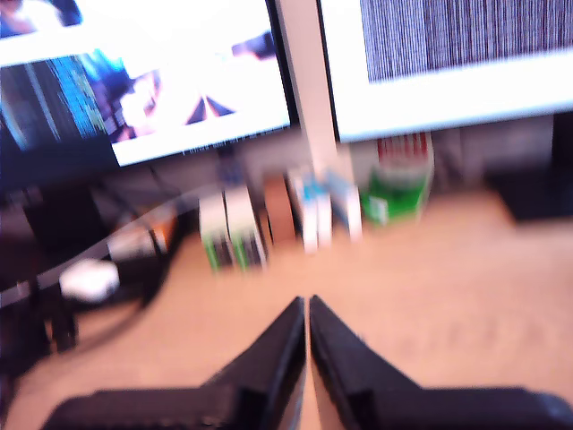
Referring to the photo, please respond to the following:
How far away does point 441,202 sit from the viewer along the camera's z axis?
1.619 feet

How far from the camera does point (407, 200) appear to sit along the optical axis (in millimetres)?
500

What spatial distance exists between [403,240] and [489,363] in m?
0.177

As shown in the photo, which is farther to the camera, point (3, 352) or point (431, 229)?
point (431, 229)

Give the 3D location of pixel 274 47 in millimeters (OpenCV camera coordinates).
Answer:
(-26, -208, 478)

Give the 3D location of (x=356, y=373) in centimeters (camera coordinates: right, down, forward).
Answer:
(1.2, 3.1, 8.4)

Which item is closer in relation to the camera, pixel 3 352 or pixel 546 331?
pixel 546 331

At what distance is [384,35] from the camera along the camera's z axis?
40.4 cm

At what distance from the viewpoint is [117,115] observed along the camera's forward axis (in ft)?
1.447

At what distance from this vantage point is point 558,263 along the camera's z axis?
349 millimetres

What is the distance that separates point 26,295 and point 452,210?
493 mm

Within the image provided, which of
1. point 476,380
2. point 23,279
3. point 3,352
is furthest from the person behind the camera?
point 23,279

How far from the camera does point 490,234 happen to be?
1.345 ft

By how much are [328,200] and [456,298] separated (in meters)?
0.196

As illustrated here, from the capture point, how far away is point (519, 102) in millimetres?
418

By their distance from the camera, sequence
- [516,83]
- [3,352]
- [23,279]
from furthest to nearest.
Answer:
[23,279] → [516,83] → [3,352]

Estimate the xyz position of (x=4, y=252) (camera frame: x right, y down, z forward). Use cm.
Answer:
(-41.6, 4.1, 58.0)

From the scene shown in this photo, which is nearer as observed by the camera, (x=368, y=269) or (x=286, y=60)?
(x=368, y=269)

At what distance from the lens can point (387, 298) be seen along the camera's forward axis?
0.359 meters

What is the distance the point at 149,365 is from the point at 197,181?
1.070ft

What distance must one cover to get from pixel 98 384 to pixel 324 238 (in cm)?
26.8

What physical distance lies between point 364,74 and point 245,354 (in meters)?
0.389

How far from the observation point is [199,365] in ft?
1.095
